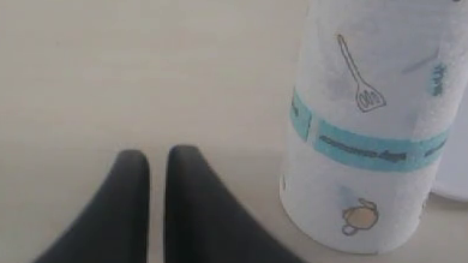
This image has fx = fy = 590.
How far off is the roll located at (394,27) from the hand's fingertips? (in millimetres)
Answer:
177 mm
